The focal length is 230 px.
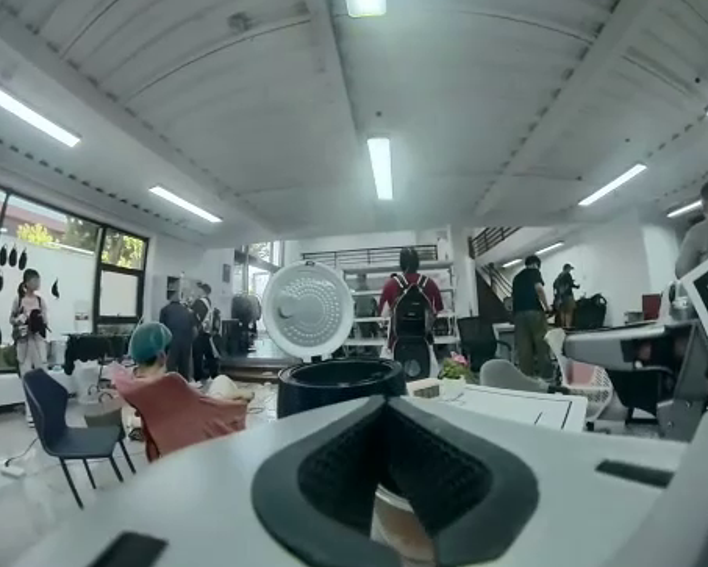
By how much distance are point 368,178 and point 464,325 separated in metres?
2.33

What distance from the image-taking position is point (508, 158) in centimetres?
230.8

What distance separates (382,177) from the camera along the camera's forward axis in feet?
7.76

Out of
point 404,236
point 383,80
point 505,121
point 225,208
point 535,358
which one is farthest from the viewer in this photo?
point 404,236

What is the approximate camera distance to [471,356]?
2531 mm

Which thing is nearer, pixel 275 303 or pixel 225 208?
pixel 275 303

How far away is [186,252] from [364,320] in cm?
373.2

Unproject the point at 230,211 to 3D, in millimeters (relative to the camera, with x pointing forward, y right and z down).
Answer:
(3407, -1918, -1096)

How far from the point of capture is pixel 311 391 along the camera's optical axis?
1.304ft

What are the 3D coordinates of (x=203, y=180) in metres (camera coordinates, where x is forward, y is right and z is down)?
(2.642, -1.923, -1.288)

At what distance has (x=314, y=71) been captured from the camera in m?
1.42

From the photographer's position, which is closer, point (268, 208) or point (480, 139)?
point (480, 139)

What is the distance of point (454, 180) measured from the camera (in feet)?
9.55

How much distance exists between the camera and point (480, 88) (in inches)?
56.91

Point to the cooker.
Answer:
(343, 381)

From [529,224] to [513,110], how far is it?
9.735ft

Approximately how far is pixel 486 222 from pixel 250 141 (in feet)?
13.20

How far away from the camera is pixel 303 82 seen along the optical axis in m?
1.51
